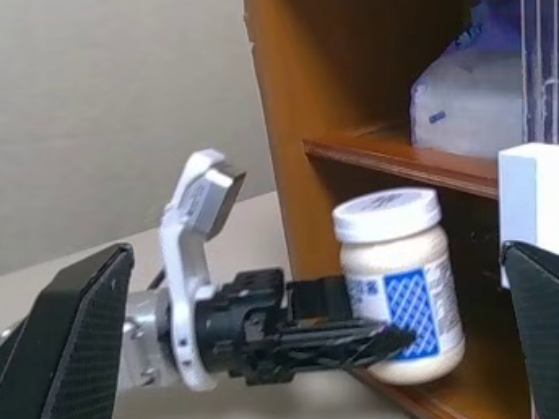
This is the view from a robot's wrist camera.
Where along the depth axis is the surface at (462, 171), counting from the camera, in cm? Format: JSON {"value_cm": 30.2}
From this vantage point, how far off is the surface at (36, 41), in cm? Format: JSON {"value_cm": 85.9}
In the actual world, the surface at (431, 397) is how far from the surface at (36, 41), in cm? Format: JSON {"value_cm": 72.8}
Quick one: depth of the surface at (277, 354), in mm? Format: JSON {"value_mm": 328}
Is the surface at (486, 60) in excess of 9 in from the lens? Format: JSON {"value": true}
